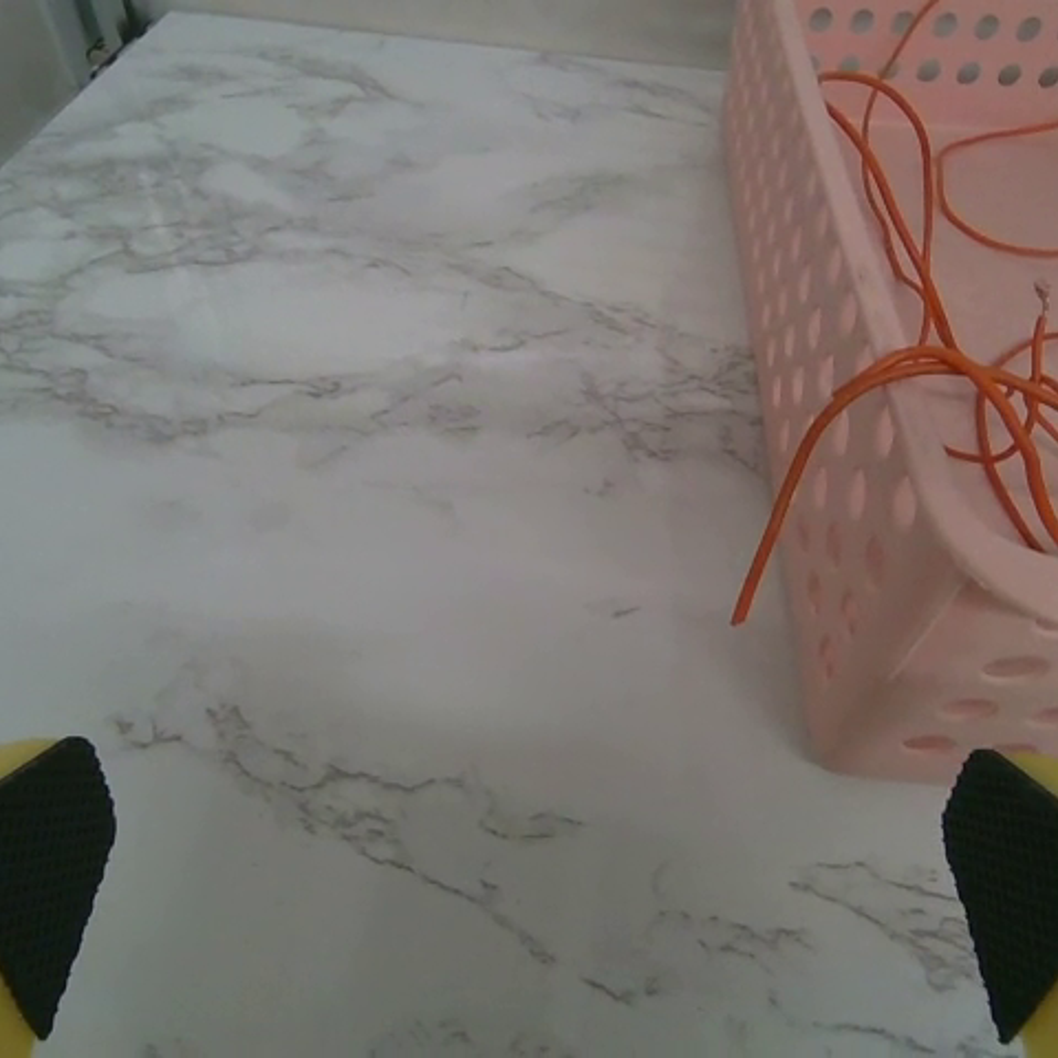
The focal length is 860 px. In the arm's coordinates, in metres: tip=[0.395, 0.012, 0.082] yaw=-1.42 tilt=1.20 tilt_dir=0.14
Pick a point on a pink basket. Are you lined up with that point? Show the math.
Pink basket: pixel (953, 640)
Spot straight below the gripper: (516, 956)
Error right in the image ~ 0.060 m
Error up in the image ~ 0.027 m
Image right, in the arm's axes = (cos(yaw), sin(yaw)) = (cos(-1.42), sin(-1.42)) = (0.150, -0.989)
Image up, in the arm's axes = (-sin(yaw), cos(yaw)) = (0.989, 0.150)
Move = error right * image right + error up * image up = 0.060 * (0.150, -0.989) + 0.027 * (0.989, 0.150) = (0.036, -0.055) m
Target = tip + move = (0.395, 0.012) + (0.036, -0.055) = (0.431, -0.043) m
Length of the move = sqrt(0.036**2 + (-0.055)**2) = 0.066 m
Lined up (within 0.02 m)? 0.066 >= 0.02, so no
